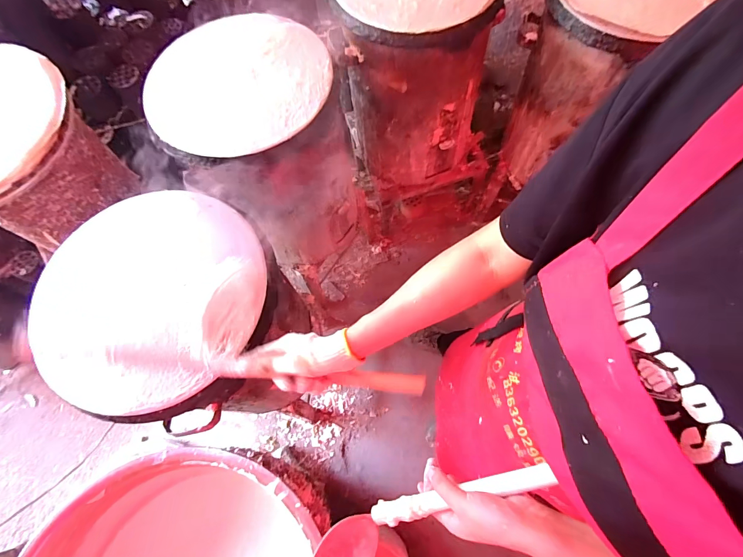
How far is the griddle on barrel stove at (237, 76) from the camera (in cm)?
71.9
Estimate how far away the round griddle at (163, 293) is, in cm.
57.5
